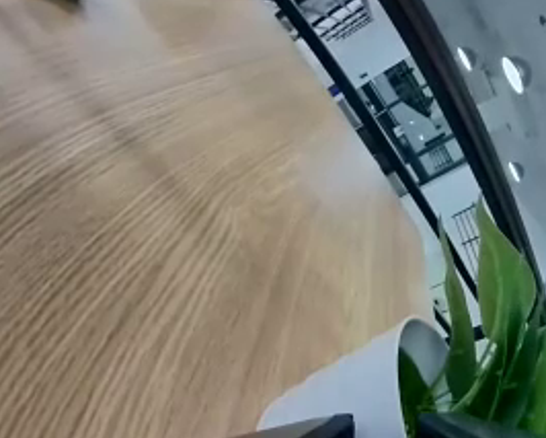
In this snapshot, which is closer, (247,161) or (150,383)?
(150,383)

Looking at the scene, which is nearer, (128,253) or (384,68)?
(128,253)

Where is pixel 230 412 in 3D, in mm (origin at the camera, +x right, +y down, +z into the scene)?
(-27, 98, 147)

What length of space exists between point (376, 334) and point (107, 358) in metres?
0.255

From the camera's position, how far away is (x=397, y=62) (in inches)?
243.67

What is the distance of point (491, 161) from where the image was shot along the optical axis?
0.651m

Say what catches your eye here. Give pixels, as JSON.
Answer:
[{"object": "leaves", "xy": [514, 342]}]

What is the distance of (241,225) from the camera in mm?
233

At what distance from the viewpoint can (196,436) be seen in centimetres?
12.8

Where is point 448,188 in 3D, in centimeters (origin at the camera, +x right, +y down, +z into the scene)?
(408.8, -84.6, 657.4)

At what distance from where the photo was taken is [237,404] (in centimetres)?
15.2

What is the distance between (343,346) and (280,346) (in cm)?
7.6

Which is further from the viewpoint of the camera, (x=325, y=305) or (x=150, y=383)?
(x=325, y=305)

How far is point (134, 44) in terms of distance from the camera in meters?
0.237

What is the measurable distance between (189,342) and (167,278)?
0.035m

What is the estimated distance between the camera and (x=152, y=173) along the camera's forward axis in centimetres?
19.6

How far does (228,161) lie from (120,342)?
0.165 m

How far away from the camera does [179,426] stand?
126 millimetres
